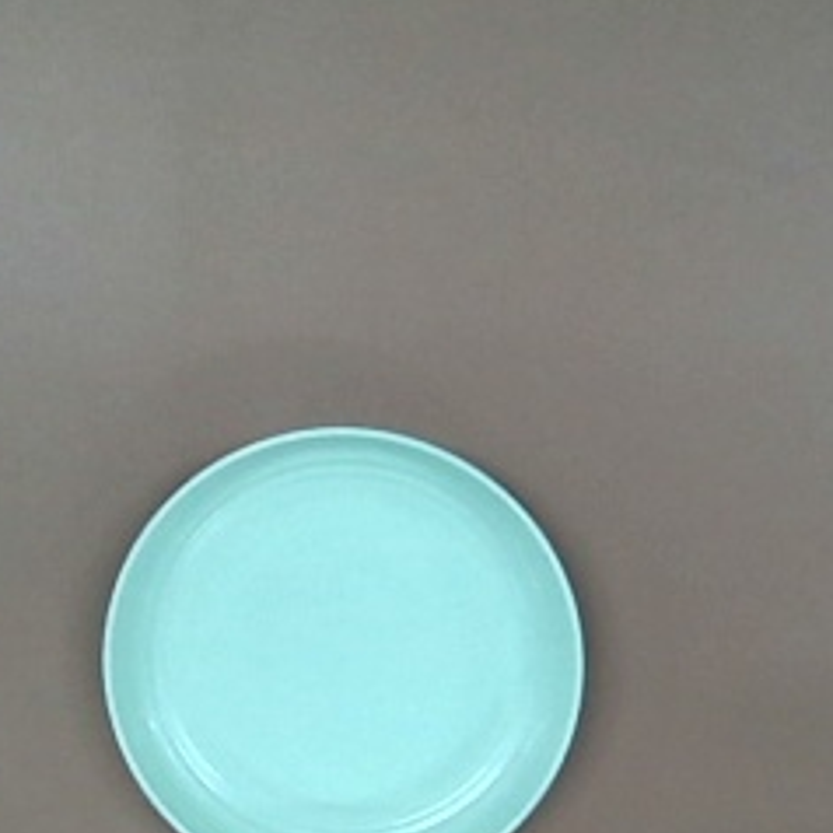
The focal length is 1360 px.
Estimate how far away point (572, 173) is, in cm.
54.9
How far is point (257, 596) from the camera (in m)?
0.576
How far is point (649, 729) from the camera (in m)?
0.587
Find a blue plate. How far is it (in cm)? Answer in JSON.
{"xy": [344, 628], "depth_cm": 57.8}
